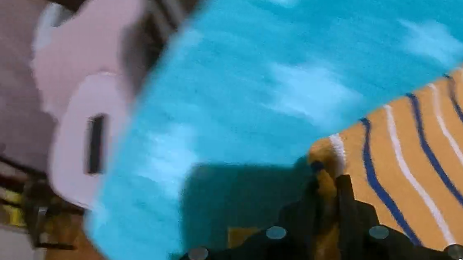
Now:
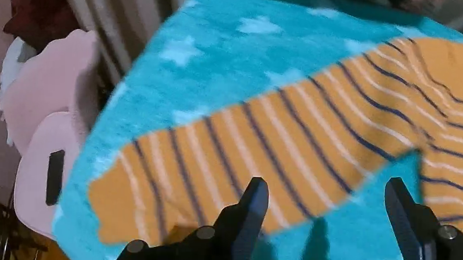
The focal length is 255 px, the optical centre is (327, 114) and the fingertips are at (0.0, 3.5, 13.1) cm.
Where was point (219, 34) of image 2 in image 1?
out of view
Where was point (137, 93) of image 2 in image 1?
[216, 41]
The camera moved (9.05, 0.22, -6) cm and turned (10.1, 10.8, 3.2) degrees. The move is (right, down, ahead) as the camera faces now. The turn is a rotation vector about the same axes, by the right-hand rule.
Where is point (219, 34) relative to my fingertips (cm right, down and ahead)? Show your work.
Match in image 1: out of view, so can't triangulate
Depth by eye ≈ 30.2 cm
Right of the camera ≈ -14.2 cm
Down from the camera ≈ -10.5 cm
From the fingertips = (right, down, depth) − fingertips = (-14.2, -10.5, 30.2) − (0.0, 3.5, 13.1) = (-14.2, -14.0, 17.1) cm
Would closing now pinch that exact spot? no
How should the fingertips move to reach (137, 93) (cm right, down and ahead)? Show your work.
Match in image 1: (216, 41)
Lens distortion: too large to triangulate
Depth by eye ≈ 23.6 cm
Right of the camera ≈ -22.1 cm
Down from the camera ≈ -2.5 cm
From the fingertips = (right, down, depth) − fingertips = (-22.1, -2.5, 23.6) − (0.0, 3.5, 13.1) = (-22.1, -6.0, 10.5) cm
Would closing now pinch that exact spot? no
